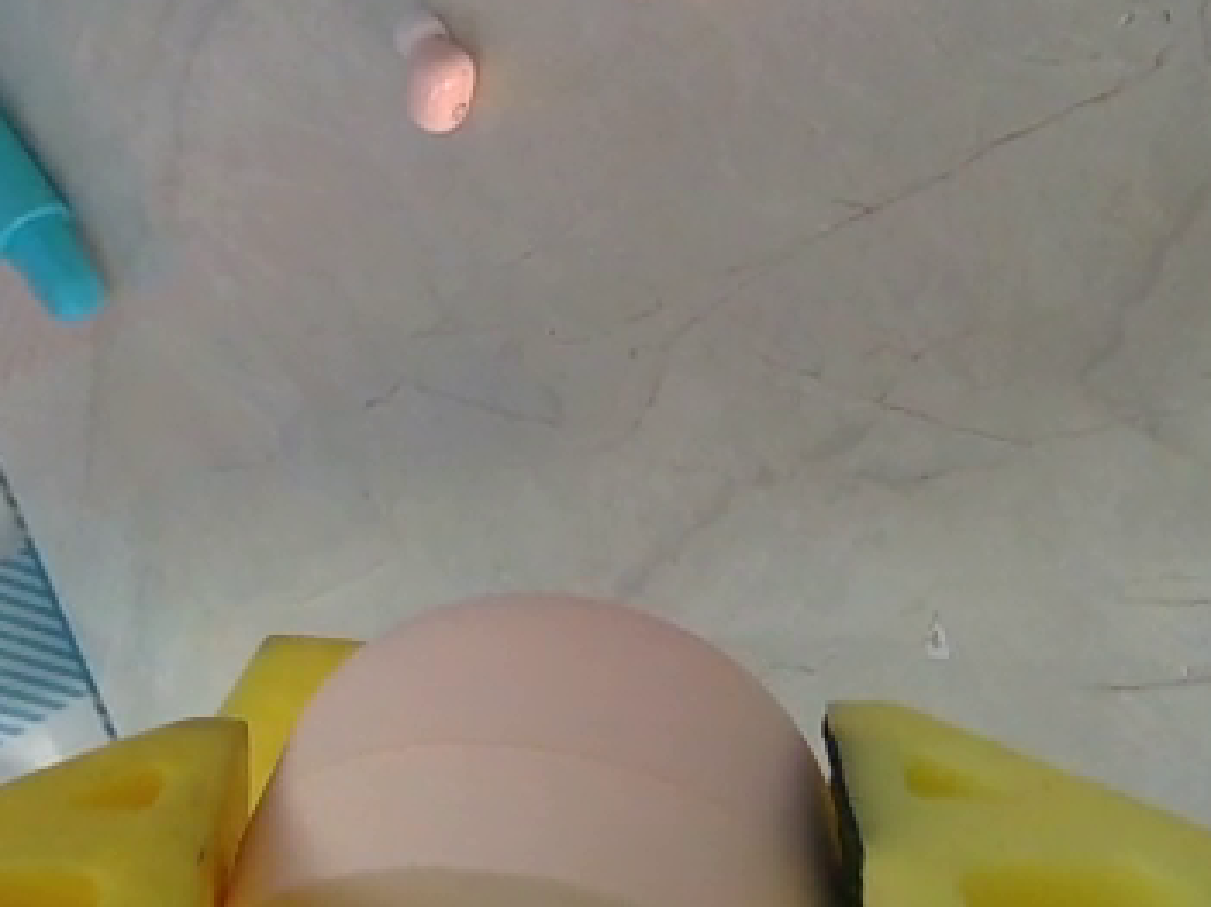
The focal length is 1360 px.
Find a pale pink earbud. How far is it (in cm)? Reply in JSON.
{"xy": [443, 74], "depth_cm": 30.9}
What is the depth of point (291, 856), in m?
0.076
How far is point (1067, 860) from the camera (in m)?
0.070
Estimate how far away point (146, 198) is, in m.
0.457
